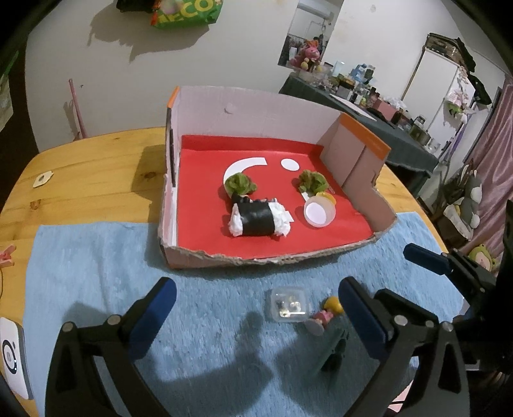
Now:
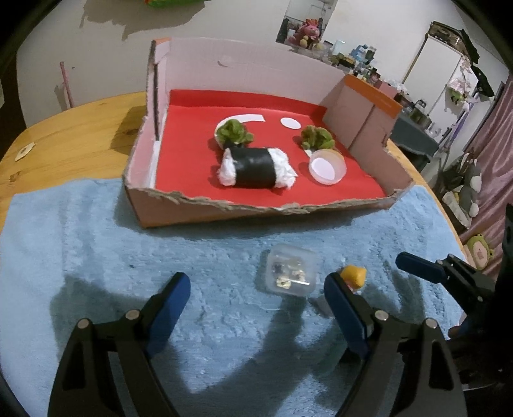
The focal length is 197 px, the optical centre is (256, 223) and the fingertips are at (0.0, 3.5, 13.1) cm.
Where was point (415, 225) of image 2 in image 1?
[401, 255]
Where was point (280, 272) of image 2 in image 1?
[281, 307]
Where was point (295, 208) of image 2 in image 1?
[287, 258]
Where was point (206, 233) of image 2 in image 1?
[220, 274]
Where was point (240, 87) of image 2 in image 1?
[244, 132]
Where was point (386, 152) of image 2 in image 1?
[375, 191]
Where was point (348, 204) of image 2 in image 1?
[334, 250]
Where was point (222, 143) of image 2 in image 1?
[230, 194]
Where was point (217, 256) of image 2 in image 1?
[230, 293]
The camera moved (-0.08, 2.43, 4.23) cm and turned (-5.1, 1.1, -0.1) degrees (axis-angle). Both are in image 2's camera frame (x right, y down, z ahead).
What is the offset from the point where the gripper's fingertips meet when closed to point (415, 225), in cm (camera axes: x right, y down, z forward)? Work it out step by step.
In image 1: (401, 255)
Lens distortion: too large to triangulate
Estimated depth ≈ 21.3 cm
Right of the camera ≈ 22.7 cm
Down from the camera ≈ 0.4 cm
From the fingertips = (right, down, depth) − fingertips = (22.7, 0.4, 21.3) − (0.0, 3.5, 13.1) = (22.7, -3.1, 8.2) cm
Between the fingers? no
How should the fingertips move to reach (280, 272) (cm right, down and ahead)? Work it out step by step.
In image 1: (281, 307)
Lens distortion: too large to triangulate
Estimated depth ≈ 13.2 cm
Right of the camera = (x − centre x) × depth / focal length = (280 − 256) × 13.2 / 197 = 1.6 cm
Down from the camera = (y − centre y) × depth / focal length = (272 − 223) × 13.2 / 197 = 3.3 cm
From the fingertips = (right, down, depth) − fingertips = (1.6, 3.3, 13.2) − (0.0, 3.5, 13.1) = (1.6, -0.2, 0.1) cm
Between the fingers? yes
